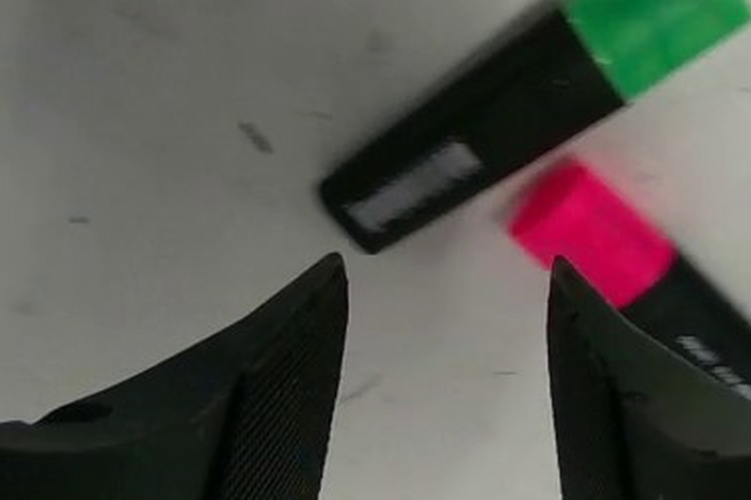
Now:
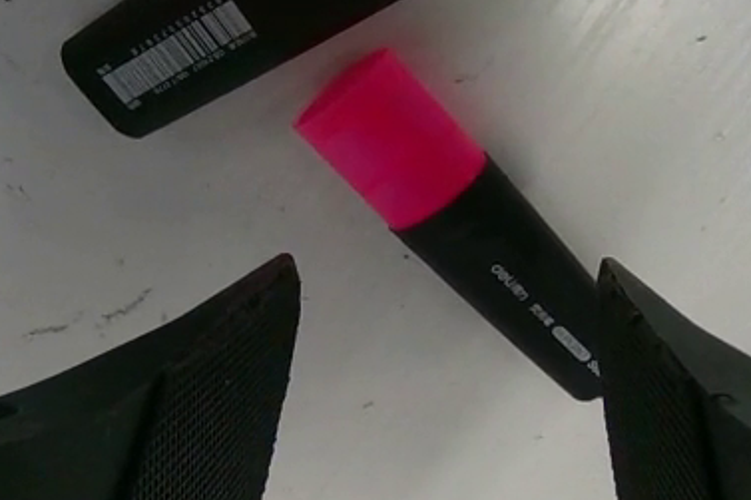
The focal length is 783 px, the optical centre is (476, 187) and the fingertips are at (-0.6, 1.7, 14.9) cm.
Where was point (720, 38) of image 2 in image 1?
out of view
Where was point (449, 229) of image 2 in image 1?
[644, 310]
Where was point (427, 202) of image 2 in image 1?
[621, 288]
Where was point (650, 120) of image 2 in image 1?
out of view
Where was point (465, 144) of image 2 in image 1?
[652, 237]
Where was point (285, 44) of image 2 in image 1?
[498, 170]
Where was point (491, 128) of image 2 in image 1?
[677, 218]
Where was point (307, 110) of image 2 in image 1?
[517, 220]
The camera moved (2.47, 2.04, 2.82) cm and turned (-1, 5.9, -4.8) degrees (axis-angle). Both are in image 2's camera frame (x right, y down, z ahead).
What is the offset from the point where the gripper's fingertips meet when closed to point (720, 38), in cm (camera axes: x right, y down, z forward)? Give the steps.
Same point in image 1: out of view, so can't triangulate
Depth ≈ 16.7 cm
Right of the camera = (x − centre x) × depth / focal length = (720 − 476) × 16.7 / 783 = 5.2 cm
Down from the camera = (y − centre y) × depth / focal length = (38 − 187) × 16.7 / 783 = -3.2 cm
Offset = (right, down, depth) − fingertips = (5.2, -3.2, 16.7) − (-0.6, 1.7, 14.9) = (5.8, -4.9, 1.8) cm
Between the fingers? no
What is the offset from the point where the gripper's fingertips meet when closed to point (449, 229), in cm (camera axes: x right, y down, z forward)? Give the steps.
Same point in image 1: (644, 310)
Lens distortion: small
Corrected for the turn = (644, 310) rotated by (1, -5.9, 4.8) degrees = (551, 304)
Shift in x = 551 − 449 = 102 px
Pixels from centre = 551 − 476 = 75 px
Depth = (focal length × move right − pixels from centre × move ahead) / shift = (783 × 2.47 − 75 × 2.82) / 102 = (1934.01 − 211.5) / 102 = 1722.51 / 102 = 16.9 cm
Right of the camera = (x − centre x) × depth / focal length = (449 − 476) × 16.9 / 783 = -0.6 cm
Down from the camera = (y − centre y) × depth / focal length = (229 − 187) × 16.9 / 783 = 0.9 cm
Offset = (right, down, depth) − fingertips = (-0.6, 0.9, 16.9) − (-0.6, 1.7, 14.9) = (0.0, -0.8, 2.0) cm
Between the fingers? no
